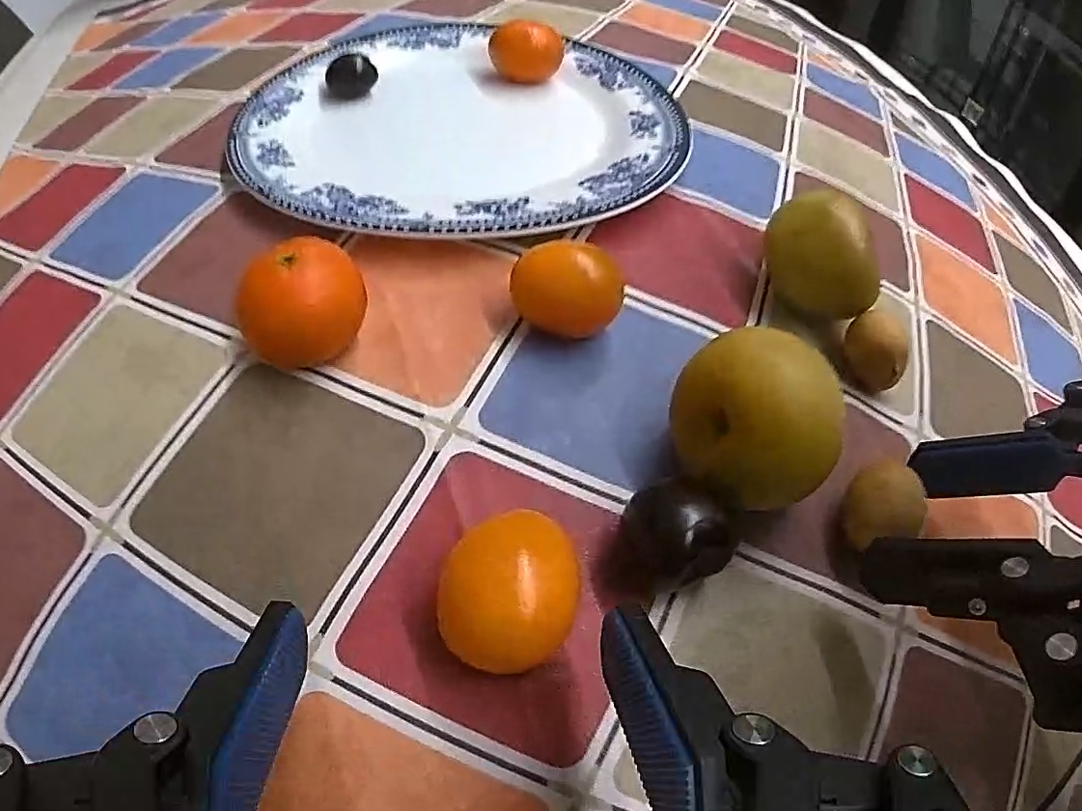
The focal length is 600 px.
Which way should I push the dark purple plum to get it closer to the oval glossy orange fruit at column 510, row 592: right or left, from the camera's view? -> left
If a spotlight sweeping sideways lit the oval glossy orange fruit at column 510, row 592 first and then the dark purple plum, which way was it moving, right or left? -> right
